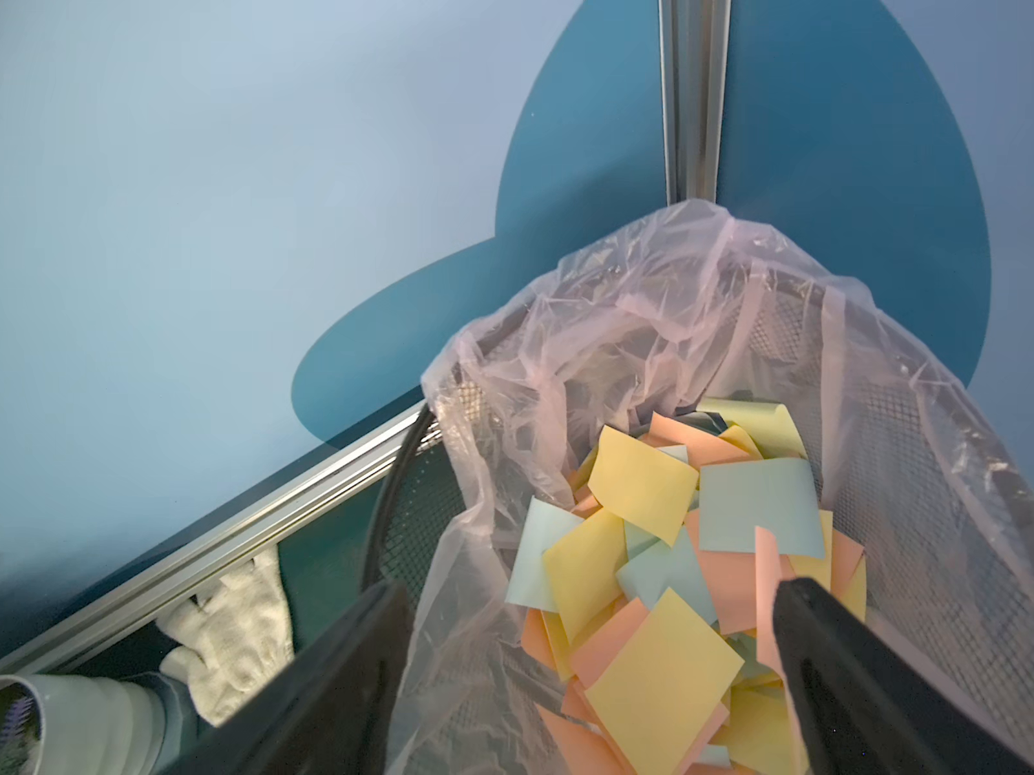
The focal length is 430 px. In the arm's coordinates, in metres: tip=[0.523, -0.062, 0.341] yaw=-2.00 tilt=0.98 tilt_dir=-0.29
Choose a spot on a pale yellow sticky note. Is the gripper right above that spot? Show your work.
Pale yellow sticky note: at (654, 698)
Where the gripper would land: (655, 629)
Error right in the image ≈ -0.003 m
Error up in the image ≈ -0.030 m
Image right, in the arm's axes = (cos(yaw), sin(yaw)) = (cos(-2.00), sin(-2.00)) = (-0.416, -0.909)
Image up, in the arm's axes = (-sin(yaw), cos(yaw)) = (0.909, -0.416)
Move = error right × image right + error up × image up = -0.003 × (-0.416, -0.909) + (-0.030) × (0.909, -0.416) = (-0.026, 0.015) m
Target = tip + move = (0.523, -0.062) + (-0.026, 0.015) = (0.497, -0.047) m
Length of the move = √((-0.026)² + 0.015²) = 0.030 m
Lined up (within 0.02 m)? 0.030 ≥ 0.02, so no
